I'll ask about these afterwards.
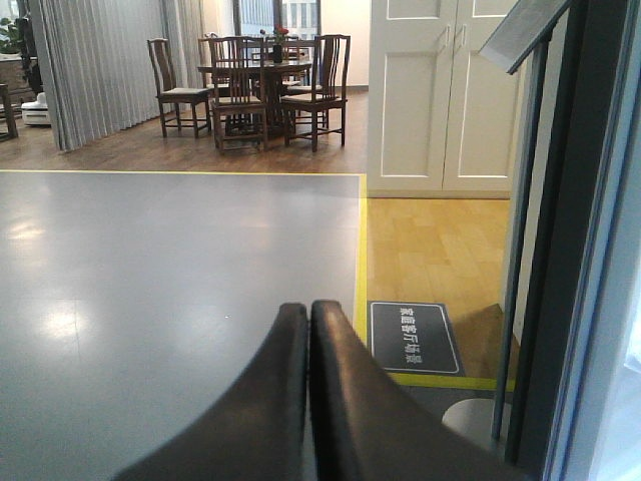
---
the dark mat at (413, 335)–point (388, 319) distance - 0.13 m.
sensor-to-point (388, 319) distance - 1.89 m.
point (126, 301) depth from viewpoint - 2.05 m.
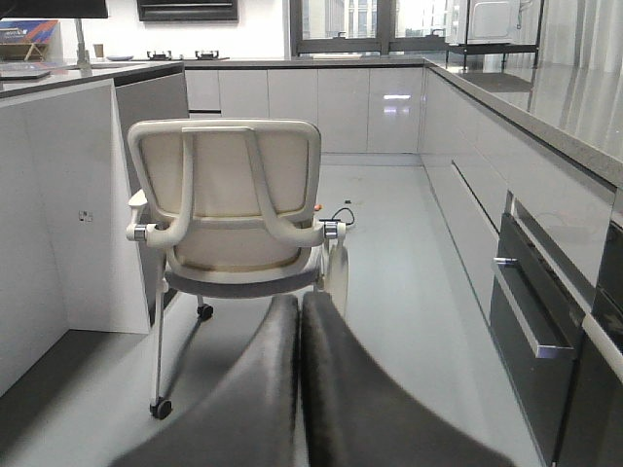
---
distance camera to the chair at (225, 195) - 1.09 m.
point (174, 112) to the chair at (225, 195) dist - 0.92 m.
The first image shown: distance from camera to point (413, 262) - 2.34 m.
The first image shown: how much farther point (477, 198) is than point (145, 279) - 0.99 m.
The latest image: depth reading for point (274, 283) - 1.23 m.
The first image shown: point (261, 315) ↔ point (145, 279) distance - 0.64 m.
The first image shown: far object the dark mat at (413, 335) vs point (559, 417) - The dark mat at (413, 335).
